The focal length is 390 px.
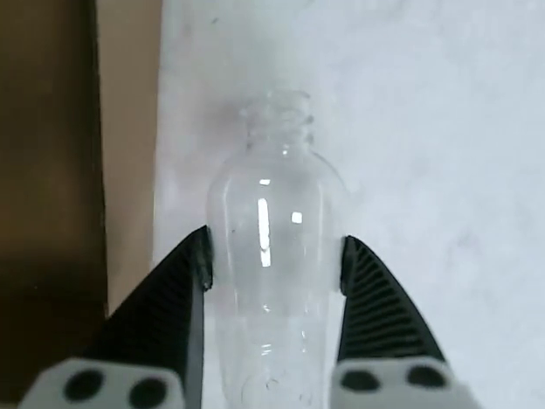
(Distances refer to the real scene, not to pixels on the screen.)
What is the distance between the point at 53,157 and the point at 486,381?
8.12 inches

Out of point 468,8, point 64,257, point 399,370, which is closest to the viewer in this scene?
point 399,370

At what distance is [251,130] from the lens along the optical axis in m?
0.136

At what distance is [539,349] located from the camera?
16.9 centimetres

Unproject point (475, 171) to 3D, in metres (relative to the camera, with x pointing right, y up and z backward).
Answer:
(0.071, 0.011, -0.137)

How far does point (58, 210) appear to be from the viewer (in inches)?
6.16

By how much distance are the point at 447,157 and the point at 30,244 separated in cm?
16.4

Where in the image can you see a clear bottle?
(273, 183)

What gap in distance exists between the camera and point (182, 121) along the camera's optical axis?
0.451ft

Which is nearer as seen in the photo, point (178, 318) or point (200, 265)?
point (178, 318)

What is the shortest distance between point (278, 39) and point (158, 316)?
0.289ft

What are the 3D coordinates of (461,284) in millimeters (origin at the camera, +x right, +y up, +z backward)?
(76, -32, -157)

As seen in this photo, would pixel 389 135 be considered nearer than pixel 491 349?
Yes

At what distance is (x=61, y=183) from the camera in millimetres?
152

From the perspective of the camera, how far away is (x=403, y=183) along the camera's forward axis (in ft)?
0.460

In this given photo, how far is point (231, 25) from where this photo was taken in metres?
0.123

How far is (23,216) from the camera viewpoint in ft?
0.519

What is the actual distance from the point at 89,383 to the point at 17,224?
11.2 centimetres
